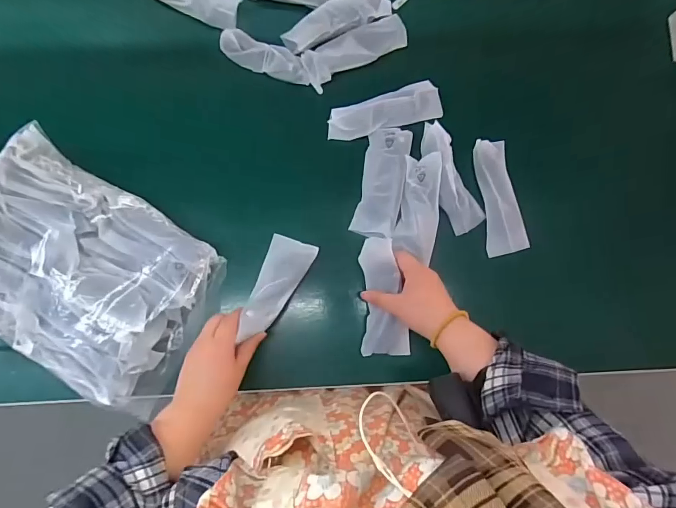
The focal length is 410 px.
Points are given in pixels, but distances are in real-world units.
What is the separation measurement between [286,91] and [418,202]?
1.232 ft

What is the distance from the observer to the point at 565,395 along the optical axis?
0.345 meters

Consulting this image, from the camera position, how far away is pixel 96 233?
489 mm

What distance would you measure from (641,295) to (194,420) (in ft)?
2.755

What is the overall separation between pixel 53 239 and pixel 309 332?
1.049 ft

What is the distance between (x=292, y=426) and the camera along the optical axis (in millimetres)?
373

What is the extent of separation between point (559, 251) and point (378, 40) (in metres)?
0.649

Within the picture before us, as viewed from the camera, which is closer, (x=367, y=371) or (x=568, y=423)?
(x=568, y=423)

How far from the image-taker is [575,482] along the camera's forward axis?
0.223 m

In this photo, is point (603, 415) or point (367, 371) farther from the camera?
point (603, 415)

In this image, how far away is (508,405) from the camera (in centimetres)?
35.6

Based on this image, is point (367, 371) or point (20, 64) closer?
point (367, 371)

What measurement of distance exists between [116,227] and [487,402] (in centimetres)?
45.4

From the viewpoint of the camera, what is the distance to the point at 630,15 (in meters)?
0.662

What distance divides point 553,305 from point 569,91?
0.470 meters

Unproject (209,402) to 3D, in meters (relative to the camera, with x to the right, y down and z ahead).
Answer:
(-0.128, 0.149, 0.405)

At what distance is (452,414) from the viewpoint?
37.8 centimetres

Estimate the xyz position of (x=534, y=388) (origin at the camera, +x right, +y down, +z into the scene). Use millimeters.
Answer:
(173, 118, 355)

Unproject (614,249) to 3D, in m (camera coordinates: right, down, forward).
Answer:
(0.571, -0.009, 0.837)

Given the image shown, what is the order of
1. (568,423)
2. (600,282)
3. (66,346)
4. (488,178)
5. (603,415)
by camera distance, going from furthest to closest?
(603,415) > (600,282) > (488,178) > (66,346) > (568,423)

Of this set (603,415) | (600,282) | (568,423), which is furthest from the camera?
(603,415)

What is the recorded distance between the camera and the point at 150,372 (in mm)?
493

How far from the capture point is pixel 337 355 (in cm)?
56.2
